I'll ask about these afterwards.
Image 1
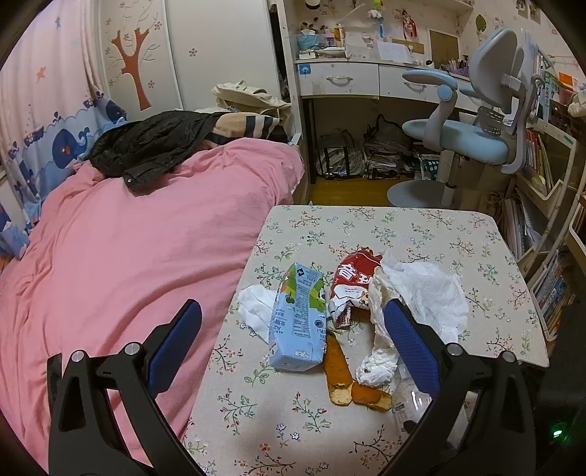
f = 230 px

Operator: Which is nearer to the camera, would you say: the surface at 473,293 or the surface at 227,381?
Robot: the surface at 227,381
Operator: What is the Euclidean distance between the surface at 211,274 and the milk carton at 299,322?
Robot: 16.0 cm
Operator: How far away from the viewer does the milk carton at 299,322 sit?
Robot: 23.9 cm
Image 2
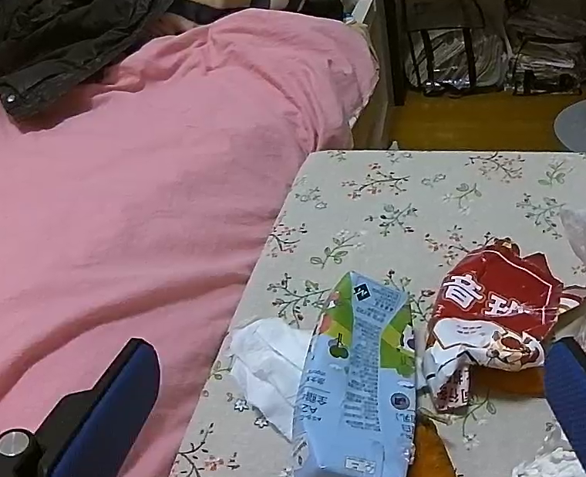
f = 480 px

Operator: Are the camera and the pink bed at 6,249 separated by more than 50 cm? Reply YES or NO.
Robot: NO
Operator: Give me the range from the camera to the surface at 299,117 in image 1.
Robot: 101.4 cm
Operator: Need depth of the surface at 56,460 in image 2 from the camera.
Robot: 7.1 cm
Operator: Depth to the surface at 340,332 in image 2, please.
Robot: 25.9 cm
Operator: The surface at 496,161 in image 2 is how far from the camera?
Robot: 41.5 cm
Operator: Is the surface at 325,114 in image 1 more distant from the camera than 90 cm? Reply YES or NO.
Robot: YES
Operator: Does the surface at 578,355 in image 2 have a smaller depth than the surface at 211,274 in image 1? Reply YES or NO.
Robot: YES
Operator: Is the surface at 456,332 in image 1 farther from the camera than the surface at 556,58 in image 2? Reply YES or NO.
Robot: NO
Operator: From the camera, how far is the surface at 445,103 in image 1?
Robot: 43.9 cm
